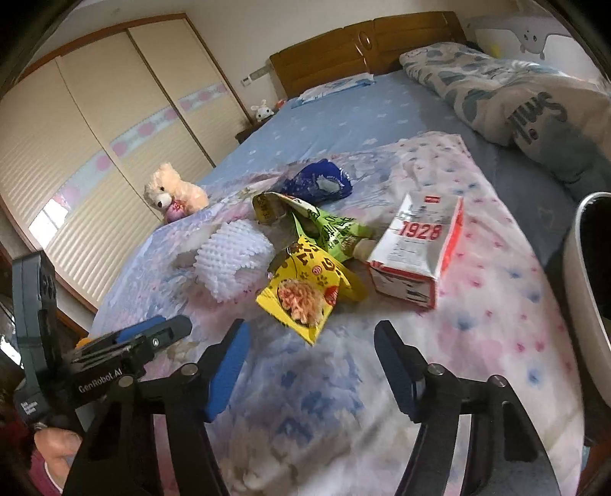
Give the pixel coordinates of the white-and-red carton. Don't guess: give 'skip' if it isn't shown. (416,248)
Give a pixel on a yellow snack bag, and its distance along the optical axis in cm. Don't guess: give 'skip' if it isn't shown. (309,289), 14 centimetres
Distance, the surface at (240,446) to the surface at (133,158)? Roughly is fine. Use a full sentence. The actual distance between the surface at (240,446) and the surface at (133,158) is close to 179 centimetres.
Find the distance between the surface at (356,173) and the surface at (208,342). Roughly is fine. Use a full sentence. Measured in 3D, the distance from the surface at (356,173) to the surface at (208,342) is 26 centimetres.
Find a teddy bear. Give the pixel, then the depth in cm. Don't guess: give 'skip' if it isn't shown. (173,191), 53 centimetres
Say the depth of the green wrapper. Roughly is fine. Use a full sentence. Don't guess: give 'skip' if it isn't shown. Relative to the camera, the green wrapper sits at a depth of 19 centimetres.
